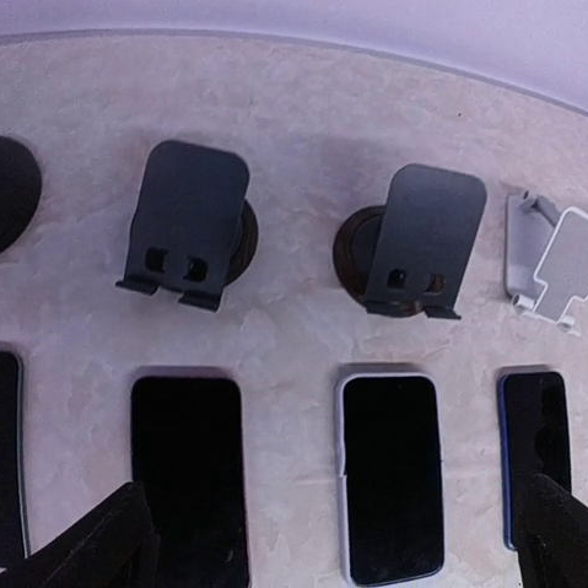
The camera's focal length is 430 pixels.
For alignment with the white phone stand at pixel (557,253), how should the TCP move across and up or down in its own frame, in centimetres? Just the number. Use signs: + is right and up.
(18.3, -2.1)
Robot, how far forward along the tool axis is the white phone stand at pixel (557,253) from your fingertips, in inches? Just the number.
9.1
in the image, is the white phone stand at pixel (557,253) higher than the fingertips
yes
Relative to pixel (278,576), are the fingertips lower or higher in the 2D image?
higher
